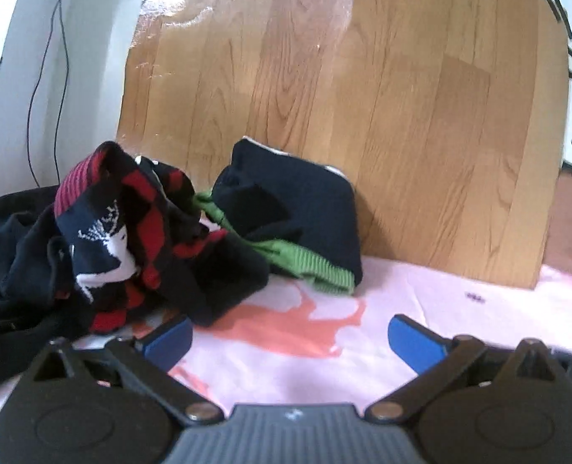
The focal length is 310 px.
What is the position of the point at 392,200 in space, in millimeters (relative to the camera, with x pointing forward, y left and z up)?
(443, -157, 47)

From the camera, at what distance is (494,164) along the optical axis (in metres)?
0.401

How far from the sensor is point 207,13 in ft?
1.263

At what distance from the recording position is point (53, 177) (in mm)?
491

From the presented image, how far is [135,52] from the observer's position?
41.8 cm

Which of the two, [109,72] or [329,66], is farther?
[109,72]

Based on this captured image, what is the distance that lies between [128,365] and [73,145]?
1.963 ft

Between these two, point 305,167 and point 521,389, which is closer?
point 521,389

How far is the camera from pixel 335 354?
228mm

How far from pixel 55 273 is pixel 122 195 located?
7.1 centimetres

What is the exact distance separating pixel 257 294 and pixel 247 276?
19 millimetres

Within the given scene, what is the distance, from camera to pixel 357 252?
1.072ft

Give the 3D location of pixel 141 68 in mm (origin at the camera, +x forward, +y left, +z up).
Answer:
(426, 238, 270)

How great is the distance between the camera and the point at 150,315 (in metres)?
0.216

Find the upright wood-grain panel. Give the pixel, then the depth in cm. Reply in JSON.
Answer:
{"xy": [371, 103], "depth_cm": 40.5}

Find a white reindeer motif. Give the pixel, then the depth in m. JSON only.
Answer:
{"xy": [110, 242], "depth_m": 0.163}

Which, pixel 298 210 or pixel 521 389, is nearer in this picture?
pixel 521 389

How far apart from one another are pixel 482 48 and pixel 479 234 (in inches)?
11.77

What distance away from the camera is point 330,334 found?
252mm

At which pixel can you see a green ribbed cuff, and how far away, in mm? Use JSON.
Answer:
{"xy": [303, 262], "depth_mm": 296}

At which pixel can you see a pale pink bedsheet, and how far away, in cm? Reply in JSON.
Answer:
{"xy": [433, 305], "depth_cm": 33.7}
